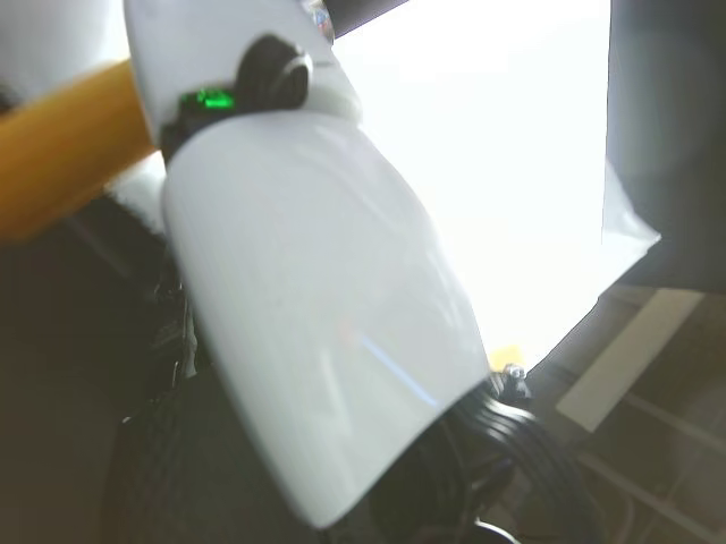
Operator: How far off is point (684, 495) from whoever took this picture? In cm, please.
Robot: 180.4
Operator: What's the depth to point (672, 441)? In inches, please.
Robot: 76.9
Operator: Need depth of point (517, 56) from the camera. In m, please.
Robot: 0.388
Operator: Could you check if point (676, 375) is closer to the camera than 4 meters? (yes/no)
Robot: yes
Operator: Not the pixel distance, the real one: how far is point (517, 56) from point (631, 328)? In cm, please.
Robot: 213.0
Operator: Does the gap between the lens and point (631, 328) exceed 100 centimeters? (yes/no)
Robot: yes
